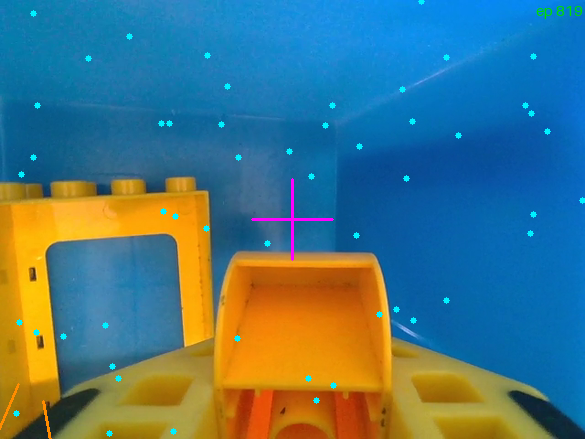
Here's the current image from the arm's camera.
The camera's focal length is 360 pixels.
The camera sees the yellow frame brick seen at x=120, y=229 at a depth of 13 centimetres.
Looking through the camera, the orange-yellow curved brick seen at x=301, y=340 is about 7 centimetres away.
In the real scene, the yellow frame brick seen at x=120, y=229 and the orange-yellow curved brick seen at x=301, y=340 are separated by 9 centimetres, point to point.
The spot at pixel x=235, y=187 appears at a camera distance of 14 centimetres.
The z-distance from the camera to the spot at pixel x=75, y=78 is 10 centimetres.
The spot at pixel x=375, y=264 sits 7 centimetres from the camera.
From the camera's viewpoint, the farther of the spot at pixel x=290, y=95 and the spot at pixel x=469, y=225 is the spot at pixel x=290, y=95.
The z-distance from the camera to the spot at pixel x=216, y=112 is 14 centimetres.
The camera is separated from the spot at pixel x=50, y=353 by 13 centimetres.
